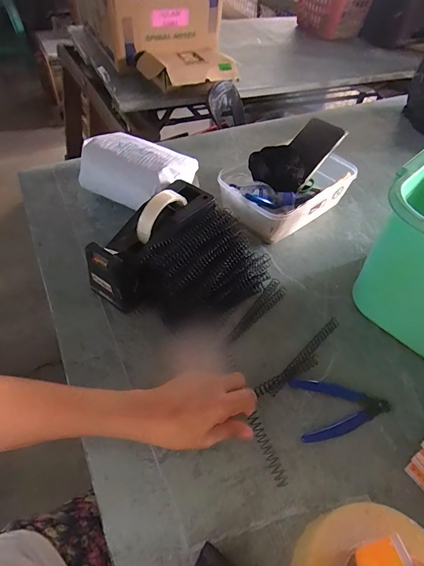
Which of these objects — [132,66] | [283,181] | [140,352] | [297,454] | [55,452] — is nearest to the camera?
[297,454]

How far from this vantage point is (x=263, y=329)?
46.4cm

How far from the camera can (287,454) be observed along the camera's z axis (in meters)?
0.363

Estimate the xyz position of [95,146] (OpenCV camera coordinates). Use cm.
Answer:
(-20.2, -23.6, 58.1)

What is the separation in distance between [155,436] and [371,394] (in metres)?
0.268

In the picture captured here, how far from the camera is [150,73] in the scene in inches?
56.70

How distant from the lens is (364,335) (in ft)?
1.547

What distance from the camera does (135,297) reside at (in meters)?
0.462

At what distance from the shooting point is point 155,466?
351 millimetres

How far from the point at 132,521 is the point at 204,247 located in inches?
12.67

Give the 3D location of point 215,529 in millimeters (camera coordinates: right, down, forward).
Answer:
(3, 236, 321)

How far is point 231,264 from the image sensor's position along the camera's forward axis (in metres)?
0.485

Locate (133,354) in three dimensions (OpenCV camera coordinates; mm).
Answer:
(-102, 93, 437)

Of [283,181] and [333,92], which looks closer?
[283,181]

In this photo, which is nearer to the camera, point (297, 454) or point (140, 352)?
point (297, 454)

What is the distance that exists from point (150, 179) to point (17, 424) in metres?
0.396

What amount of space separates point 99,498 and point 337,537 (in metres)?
0.222

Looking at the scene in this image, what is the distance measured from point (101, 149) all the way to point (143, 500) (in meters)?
0.520

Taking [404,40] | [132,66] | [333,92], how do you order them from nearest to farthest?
[132,66] → [333,92] → [404,40]

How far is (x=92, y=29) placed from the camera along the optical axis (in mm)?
1527

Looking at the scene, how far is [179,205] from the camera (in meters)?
0.483

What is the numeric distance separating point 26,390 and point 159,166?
0.382 metres

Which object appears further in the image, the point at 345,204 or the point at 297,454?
the point at 345,204
